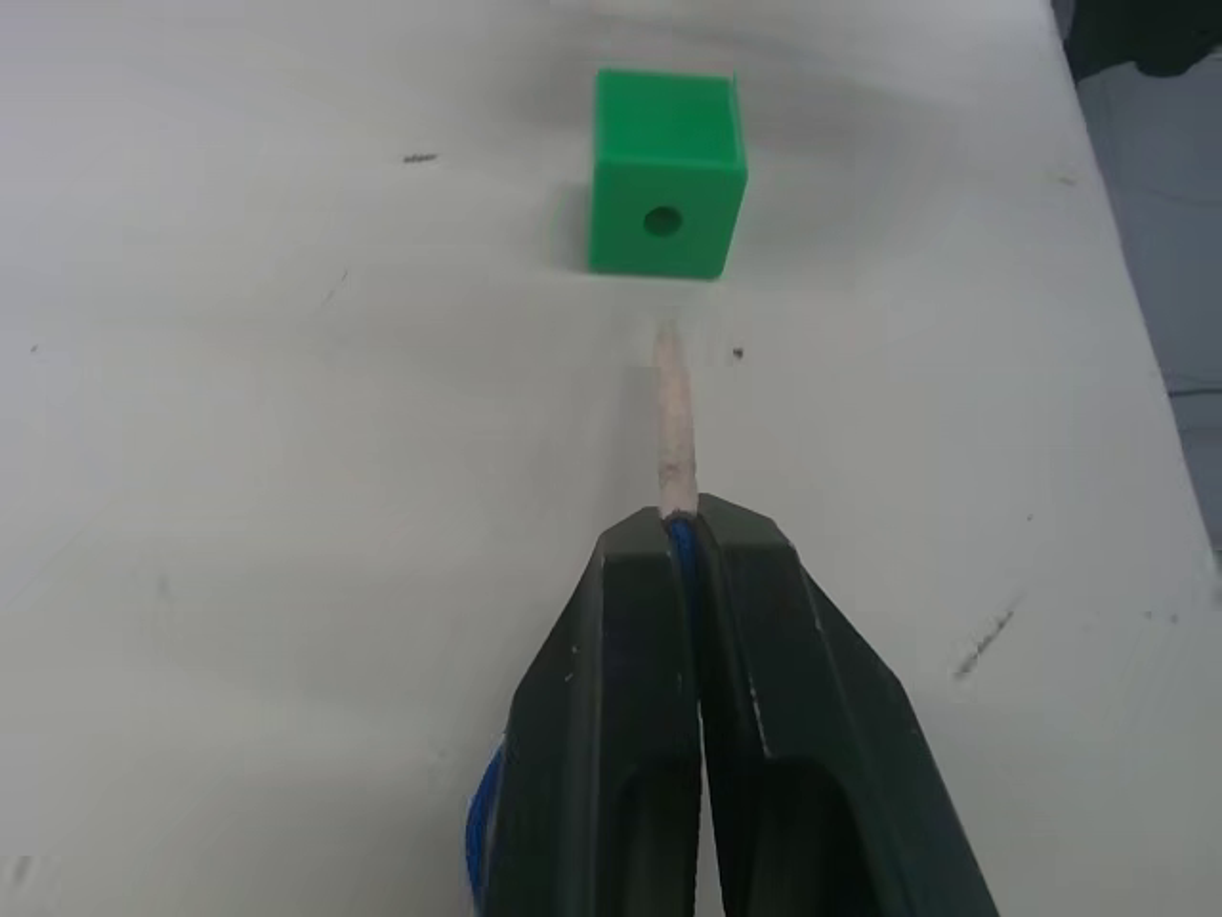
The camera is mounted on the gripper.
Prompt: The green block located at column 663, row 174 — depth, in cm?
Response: 13.6

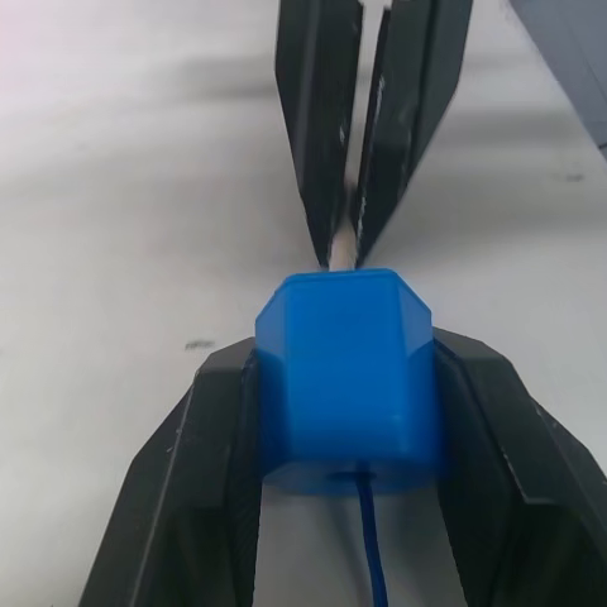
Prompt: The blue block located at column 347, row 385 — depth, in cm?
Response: 7.3

